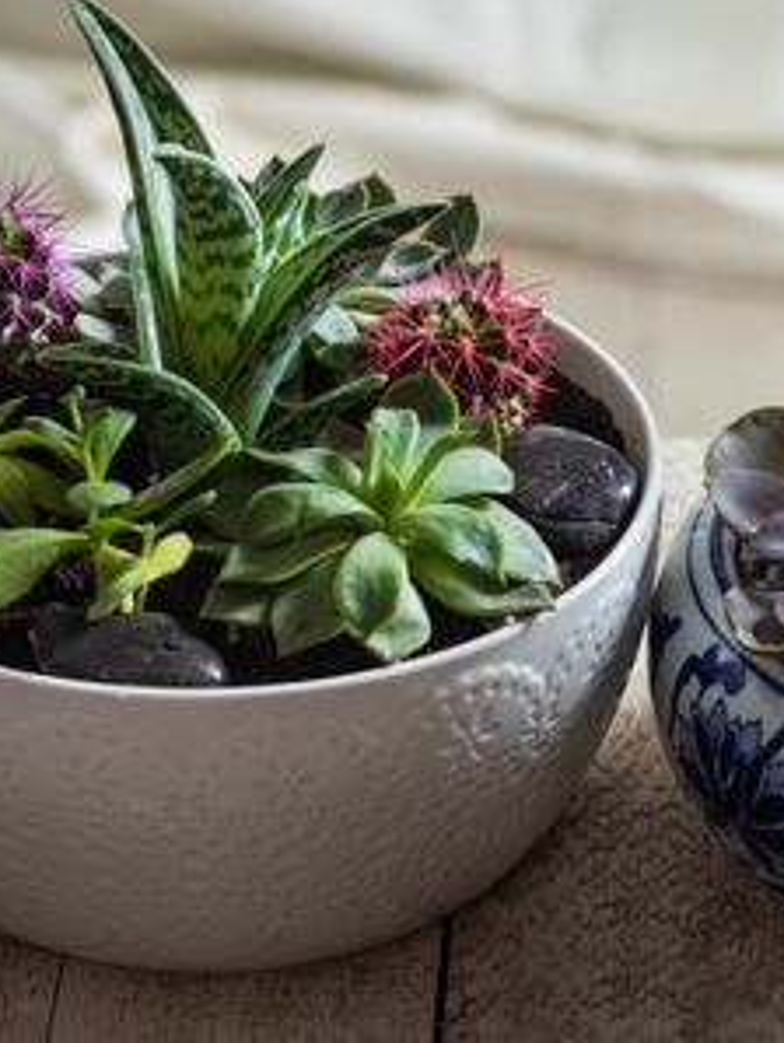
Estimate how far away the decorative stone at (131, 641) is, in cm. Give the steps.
Edges: (32, 645), (221, 656)
True size ≈ 6.2 cm
Size in pixels = √((221 − 32)² + (656 − 645)²) = 189 px
Focal length ≈ 2700 px
Distance = focal length × true size ÷ size in pixels = 2700 × 6.2 ÷ 189 = 88.6 cm
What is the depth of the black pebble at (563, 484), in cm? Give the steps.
Edges: (570, 428), (571, 562)
True size ≈ 4.8 cm
Size in pixels = √((571 − 570)² + (562 − 428)²) = 134 px
Distance = focal length × true size ÷ size in pixels = 2700 × 4.8 ÷ 134 = 96.7 cm
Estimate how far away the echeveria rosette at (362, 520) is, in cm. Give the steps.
Edges: (211, 584), (563, 584)
True size ≈ 11.8 cm
Size in pixels = 563 − 211 = 352 px
Distance = focal length × true size ÷ size in pixels = 2700 × 11.8 ÷ 352 = 90.5 cm
